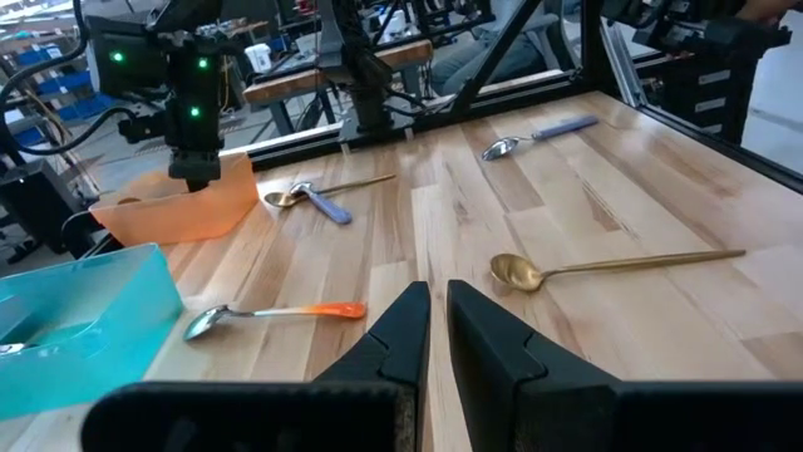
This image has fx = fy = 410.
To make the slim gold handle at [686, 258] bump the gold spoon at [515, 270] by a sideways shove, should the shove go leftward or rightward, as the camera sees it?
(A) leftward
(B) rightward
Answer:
(A) leftward
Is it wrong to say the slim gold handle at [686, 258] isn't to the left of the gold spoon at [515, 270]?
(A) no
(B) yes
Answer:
(A) no
